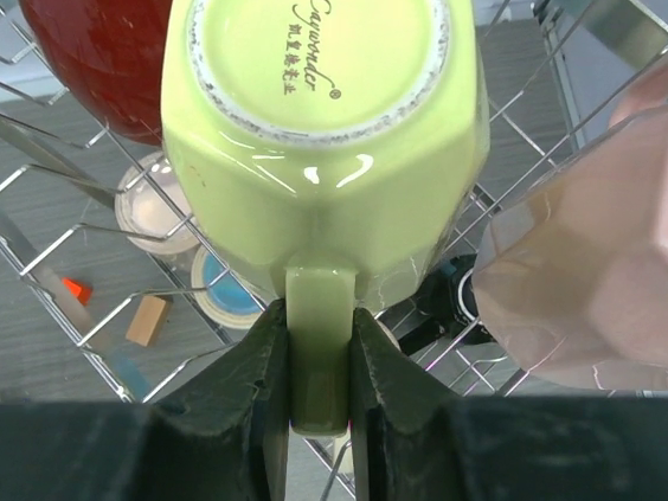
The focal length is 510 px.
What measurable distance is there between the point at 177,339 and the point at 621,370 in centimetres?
47.8

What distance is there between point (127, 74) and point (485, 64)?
516 mm

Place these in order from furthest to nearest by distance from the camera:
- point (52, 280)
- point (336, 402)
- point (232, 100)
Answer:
1. point (52, 280)
2. point (336, 402)
3. point (232, 100)

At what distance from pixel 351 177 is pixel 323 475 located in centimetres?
48.3

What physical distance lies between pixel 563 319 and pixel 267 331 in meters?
0.086

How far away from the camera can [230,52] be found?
105mm

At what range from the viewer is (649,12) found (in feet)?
0.660

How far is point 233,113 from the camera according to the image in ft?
0.332

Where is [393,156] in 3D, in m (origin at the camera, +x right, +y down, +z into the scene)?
(0.012, -0.019, 0.103)

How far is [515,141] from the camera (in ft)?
1.929

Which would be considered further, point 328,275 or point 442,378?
point 442,378

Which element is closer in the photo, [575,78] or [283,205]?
[283,205]

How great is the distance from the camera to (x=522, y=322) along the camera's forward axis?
17.4 cm

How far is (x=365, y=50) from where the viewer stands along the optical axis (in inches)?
4.19

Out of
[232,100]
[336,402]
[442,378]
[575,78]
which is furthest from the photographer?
[575,78]

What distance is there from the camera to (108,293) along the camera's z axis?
0.553 m

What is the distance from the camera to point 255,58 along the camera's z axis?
105 mm

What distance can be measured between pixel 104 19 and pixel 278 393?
0.138m

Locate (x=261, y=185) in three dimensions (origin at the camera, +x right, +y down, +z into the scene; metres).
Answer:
(-0.015, -0.013, 0.104)

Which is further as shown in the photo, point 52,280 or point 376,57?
point 52,280

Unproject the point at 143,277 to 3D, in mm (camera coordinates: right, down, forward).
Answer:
(-207, 30, 557)

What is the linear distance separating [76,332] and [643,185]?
0.183m

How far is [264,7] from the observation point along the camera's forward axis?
0.109 metres
